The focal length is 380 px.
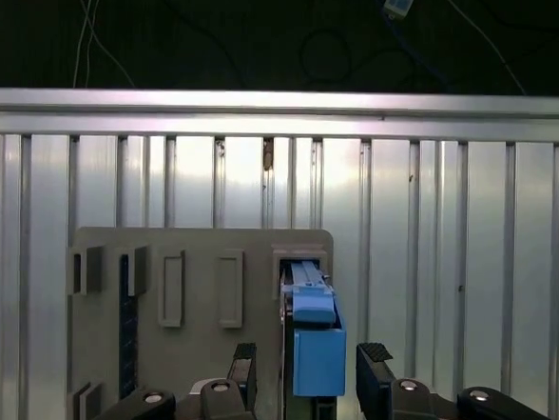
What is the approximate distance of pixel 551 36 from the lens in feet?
3.715

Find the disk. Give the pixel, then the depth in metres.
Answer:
(317, 348), 0.147 metres

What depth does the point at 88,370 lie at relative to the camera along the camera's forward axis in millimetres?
303

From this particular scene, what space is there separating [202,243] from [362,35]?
105.1cm

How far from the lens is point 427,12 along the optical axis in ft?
3.722

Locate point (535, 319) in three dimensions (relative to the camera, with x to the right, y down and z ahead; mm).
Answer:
(212, 90, 305)

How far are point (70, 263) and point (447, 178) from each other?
0.988 ft

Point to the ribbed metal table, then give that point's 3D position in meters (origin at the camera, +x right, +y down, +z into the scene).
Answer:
(457,267), at (0.148, 0.047, 0.309)

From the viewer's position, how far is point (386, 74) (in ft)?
3.734

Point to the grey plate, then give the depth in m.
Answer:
(201, 256), 0.300 m

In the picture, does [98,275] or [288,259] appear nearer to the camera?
[288,259]

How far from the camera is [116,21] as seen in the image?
3.809 ft

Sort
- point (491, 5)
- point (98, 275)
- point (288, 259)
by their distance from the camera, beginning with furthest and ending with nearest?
point (491, 5) → point (98, 275) → point (288, 259)

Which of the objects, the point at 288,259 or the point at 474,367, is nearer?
the point at 288,259

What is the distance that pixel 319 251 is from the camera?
10.85 inches

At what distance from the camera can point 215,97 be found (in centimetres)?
30.9

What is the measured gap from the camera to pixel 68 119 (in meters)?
0.312

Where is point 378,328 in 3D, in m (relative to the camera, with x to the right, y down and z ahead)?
(0.082, 0.097, 0.307)

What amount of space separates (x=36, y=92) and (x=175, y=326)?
0.730 ft

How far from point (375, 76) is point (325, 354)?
1126mm
